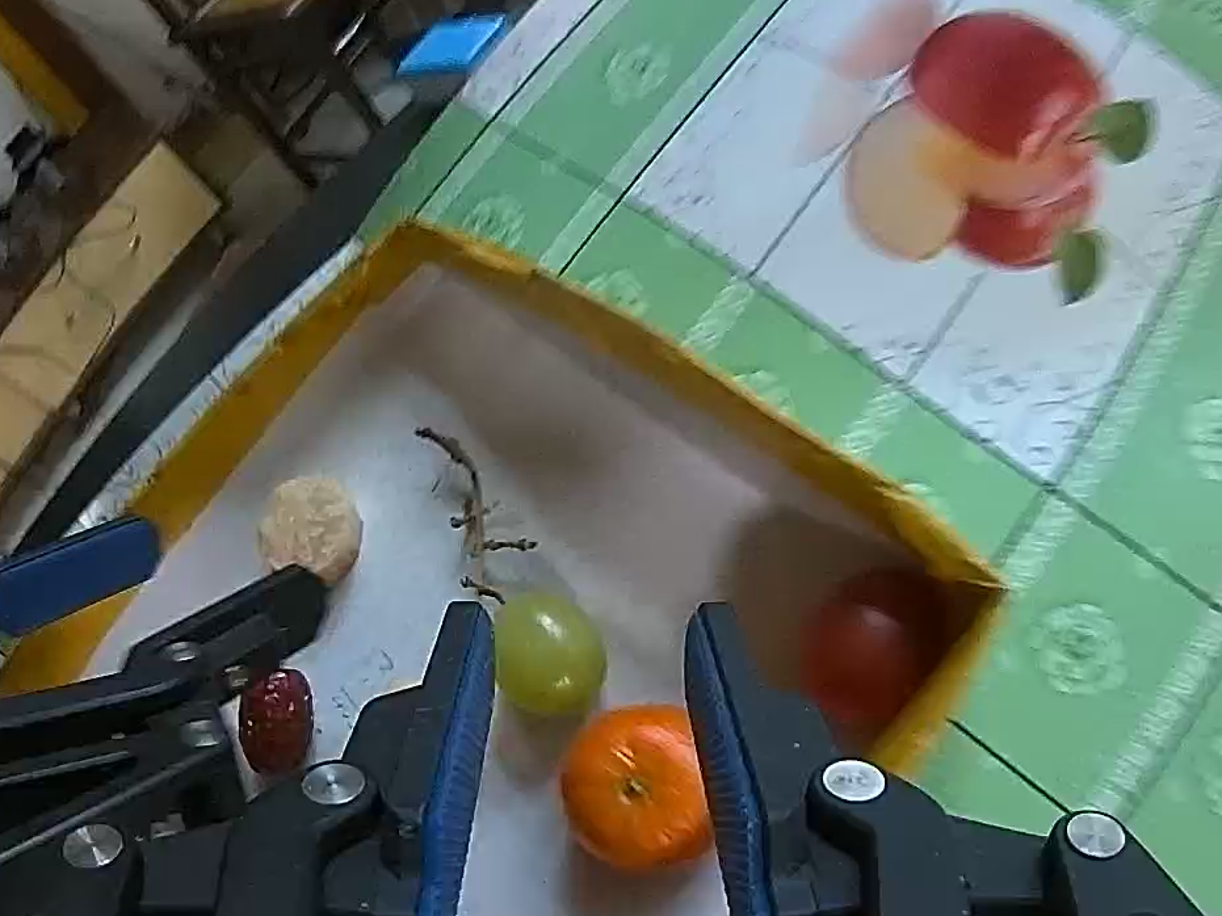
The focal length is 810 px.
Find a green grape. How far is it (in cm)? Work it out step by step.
Location: (550, 650)
Edge pixels: (549, 593), (549, 714)
Span in pixels = 714 - 593 = 121 px
Real span ≈ 2.7 cm
Depth = focal length × real span / span in pixels = 810 × 2.7 / 121 = 18.1 cm
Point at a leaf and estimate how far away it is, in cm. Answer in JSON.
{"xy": [1118, 129], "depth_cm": 17.7}
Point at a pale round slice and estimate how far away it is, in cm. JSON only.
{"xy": [309, 525], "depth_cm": 21.0}
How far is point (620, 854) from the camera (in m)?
0.14
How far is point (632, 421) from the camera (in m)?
0.20
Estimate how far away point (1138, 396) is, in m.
0.17
